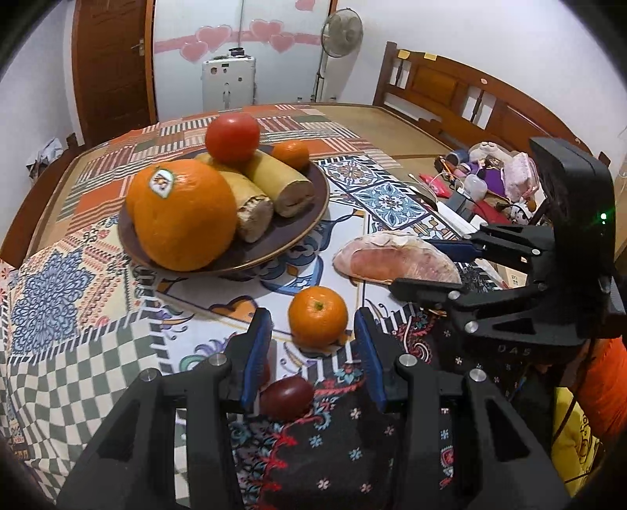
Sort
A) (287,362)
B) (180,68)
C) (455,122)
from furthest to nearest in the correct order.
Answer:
(180,68), (455,122), (287,362)

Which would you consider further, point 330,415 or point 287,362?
point 287,362

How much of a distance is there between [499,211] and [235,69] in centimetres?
167.9

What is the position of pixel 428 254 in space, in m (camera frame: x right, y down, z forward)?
(0.082, 0.001, 0.160)

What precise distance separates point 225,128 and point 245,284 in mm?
123

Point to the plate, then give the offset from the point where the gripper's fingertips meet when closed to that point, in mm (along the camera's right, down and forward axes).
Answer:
(309,219), offset (-3, -60, 51)

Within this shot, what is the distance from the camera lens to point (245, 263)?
143 mm

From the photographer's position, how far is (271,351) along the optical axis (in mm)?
132

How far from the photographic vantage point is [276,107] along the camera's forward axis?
1.101 metres

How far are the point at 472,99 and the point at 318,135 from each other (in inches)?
36.06

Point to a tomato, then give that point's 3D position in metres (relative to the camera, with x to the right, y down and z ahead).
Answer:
[232, 137], at (-0.064, -0.091, 0.167)

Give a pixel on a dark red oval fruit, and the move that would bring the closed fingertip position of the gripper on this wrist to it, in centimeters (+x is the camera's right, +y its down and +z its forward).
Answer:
(287, 396), offset (-1.3, 3.4, -2.9)

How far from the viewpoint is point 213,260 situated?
0.147 meters

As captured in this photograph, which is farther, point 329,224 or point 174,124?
point 174,124

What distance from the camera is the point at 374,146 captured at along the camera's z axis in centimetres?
86.5

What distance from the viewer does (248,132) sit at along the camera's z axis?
17.4cm

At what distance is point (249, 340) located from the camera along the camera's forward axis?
0.093 meters

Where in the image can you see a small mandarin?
[318,317]

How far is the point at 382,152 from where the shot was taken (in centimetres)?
83.2

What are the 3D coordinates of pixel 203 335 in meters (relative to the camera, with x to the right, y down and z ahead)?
(-0.069, 0.051, 0.132)

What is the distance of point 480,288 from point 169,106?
2.171 metres
